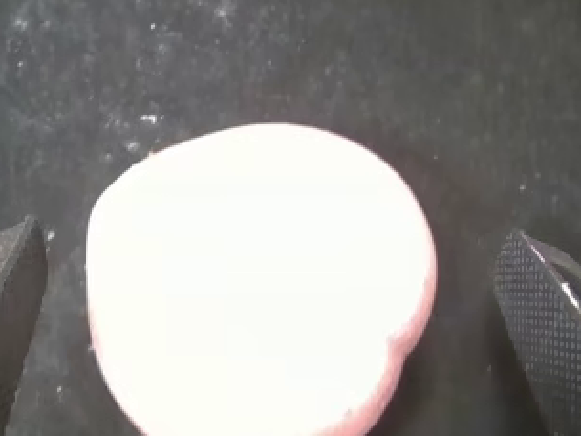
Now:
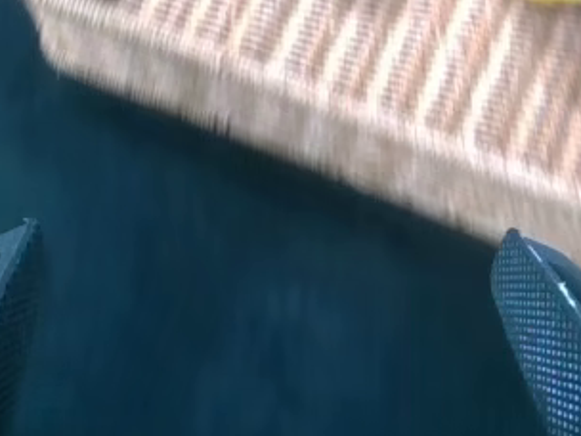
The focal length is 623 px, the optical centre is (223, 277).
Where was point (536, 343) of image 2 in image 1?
on the gripper
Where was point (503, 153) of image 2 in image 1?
out of view
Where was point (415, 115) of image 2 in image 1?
out of view
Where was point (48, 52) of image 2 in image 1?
out of view
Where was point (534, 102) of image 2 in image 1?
out of view
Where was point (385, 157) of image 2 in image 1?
out of view
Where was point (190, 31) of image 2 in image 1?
out of view
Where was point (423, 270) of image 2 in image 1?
out of view
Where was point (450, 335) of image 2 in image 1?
out of view
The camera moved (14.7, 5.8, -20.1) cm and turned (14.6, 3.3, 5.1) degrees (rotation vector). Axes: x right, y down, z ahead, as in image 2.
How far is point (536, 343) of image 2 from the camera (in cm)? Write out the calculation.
Same point in image 1: it moves with the camera, so can't triangulate
Estimated depth ≈ 11.1 cm
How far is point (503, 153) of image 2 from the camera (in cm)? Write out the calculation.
Same point in image 1: out of view, so can't triangulate
Estimated depth ≈ 33.9 cm
